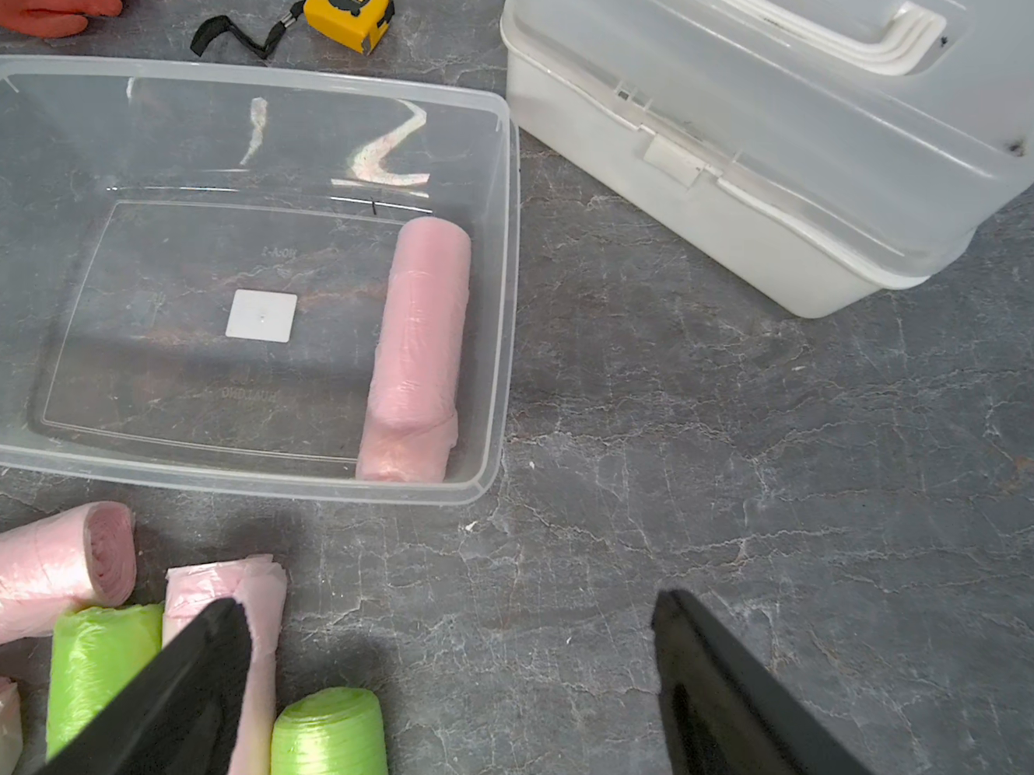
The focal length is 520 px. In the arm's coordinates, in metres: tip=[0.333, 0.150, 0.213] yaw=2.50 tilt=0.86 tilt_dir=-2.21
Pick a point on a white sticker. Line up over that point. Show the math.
White sticker: pixel (261, 314)
Going straight down, the gripper lands at: (448, 597)
Error right in the image ≈ -0.121 m
Error up in the image ≈ 0.154 m
Image right, in the arm's axes = (cos(yaw), sin(yaw)) = (cos(2.50), sin(2.50)) = (-0.801, 0.598)
Image up, in the arm's axes = (-sin(yaw), cos(yaw)) = (-0.598, -0.801)
Move = error right × image right + error up × image up = -0.121 × (-0.801, 0.598) + 0.154 × (-0.598, -0.801) = (0.005, -0.196) m
New position = tip + move = (0.333, 0.150) + (0.005, -0.196) = (0.338, -0.046) m
Length of the move = √(0.005² + (-0.196)²) = 0.196 m
Lined up to begin with (within 0.02 m)? 0.196 ≥ 0.02, so no
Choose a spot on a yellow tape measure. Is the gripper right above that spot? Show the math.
Yellow tape measure: pixel (348, 7)
Going straight down, the gripper lands at: (448, 597)
Error right in the image ≈ -0.076 m
Error up in the image ≈ 0.375 m
Image right, in the arm's axes = (cos(yaw), sin(yaw)) = (cos(2.50), sin(2.50)) = (-0.801, 0.598)
Image up, in the arm's axes = (-sin(yaw), cos(yaw)) = (-0.598, -0.801)
Move = error right × image right + error up × image up = -0.076 × (-0.801, 0.598) + 0.375 × (-0.598, -0.801) = (-0.163, -0.346) m
New position = tip + move = (0.333, 0.150) + (-0.163, -0.346) = (0.170, -0.196) m
Length of the move = √((-0.163)² + (-0.346)²) = 0.382 m
Lined up (within 0.02 m)? 0.382 ≥ 0.02, so no
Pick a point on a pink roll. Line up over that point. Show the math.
Pink roll: pixel (420, 341)
Going straight down, the gripper lands at: (448, 597)
Error right in the image ≈ -0.016 m
Error up in the image ≈ 0.119 m
Image right, in the arm's axes = (cos(yaw), sin(yaw)) = (cos(2.50), sin(2.50)) = (-0.801, 0.598)
Image up, in the arm's axes = (-sin(yaw), cos(yaw)) = (-0.598, -0.801)
Move = error right × image right + error up × image up = -0.016 × (-0.801, 0.598) + 0.119 × (-0.598, -0.801) = (-0.058, -0.105) m
New position = tip + move = (0.333, 0.150) + (-0.058, -0.105) = (0.275, 0.045) m
Length of the move = √((-0.058)² + (-0.105)²) = 0.120 m
Lined up to begin with (within 0.02 m)? 0.120 ≥ 0.02, so no
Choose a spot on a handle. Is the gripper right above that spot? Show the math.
Handle: pixel (795, 13)
Going straight down, the gripper lands at: (448, 597)
Error right in the image ≈ 0.165 m
Error up in the image ≈ 0.242 m
Image right, in the arm's axes = (cos(yaw), sin(yaw)) = (cos(2.50), sin(2.50)) = (-0.801, 0.598)
Image up, in the arm's axes = (-sin(yaw), cos(yaw)) = (-0.598, -0.801)
Move = error right × image right + error up × image up = 0.165 × (-0.801, 0.598) + 0.242 × (-0.598, -0.801) = (-0.277, -0.095) m
New position = tip + move = (0.333, 0.150) + (-0.277, -0.095) = (0.056, 0.055) m
Length of the move = √((-0.277)² + (-0.095)²) = 0.293 m
Lined up (within 0.02 m)? 0.293 ≥ 0.02, so no
